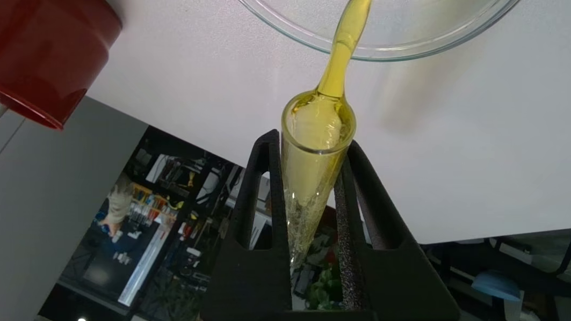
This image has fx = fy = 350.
**Question:** is the dark red cup at pixel [29, 44] nearer to camera compared to pixel [184, 227]
True or false?
**Answer:** true

**Question:** is pixel [123, 51] nearer to camera compared to pixel [78, 311]
True or false?
**Answer:** true

**Question:** is pixel [134, 235] nearer to camera compared to pixel [176, 196]
True or false?
**Answer:** false

